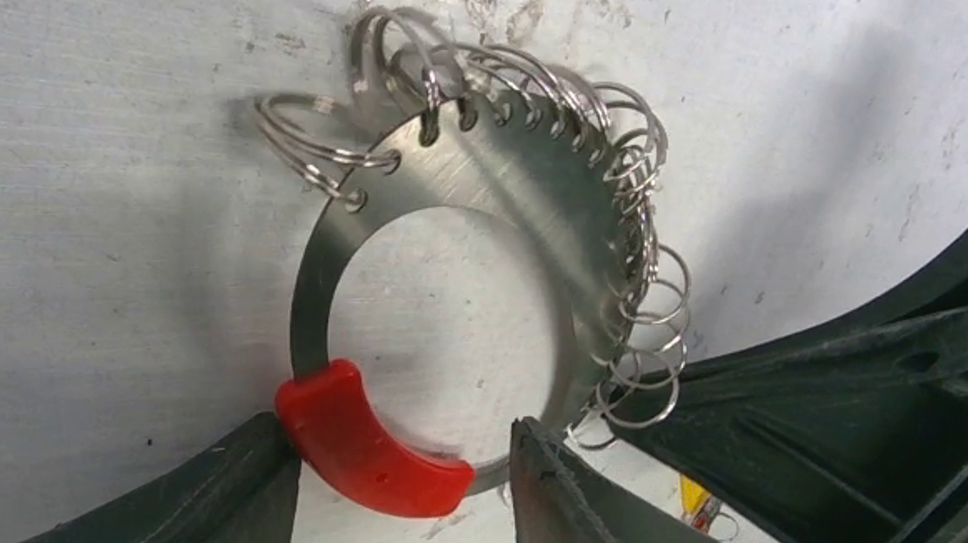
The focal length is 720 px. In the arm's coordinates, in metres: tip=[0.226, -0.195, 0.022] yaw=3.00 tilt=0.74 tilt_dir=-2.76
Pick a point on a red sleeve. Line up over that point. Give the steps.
Red sleeve: pixel (369, 458)
Going straight down, the gripper lands at: (371, 406)
Gap right in the picture ≈ -0.001 m
Gap up in the picture ≈ -0.013 m
Picture right, in the arm's axes = (cos(yaw), sin(yaw)) = (cos(3.00), sin(3.00)) = (-0.990, 0.141)
Picture up, in the arm's axes = (-sin(yaw), cos(yaw)) = (-0.141, -0.990)
Move = gap right × picture right + gap up × picture up = -0.001 × (-0.990, 0.141) + (-0.013) × (-0.141, -0.990) = (0.003, 0.013) m
Goal = tip + move = (0.226, -0.195) + (0.003, 0.013) = (0.229, -0.182) m
Length of the move = √(0.003² + 0.013²) = 0.013 m
Lined up already (within 0.02 m)? 0.013 < 0.02, so yes
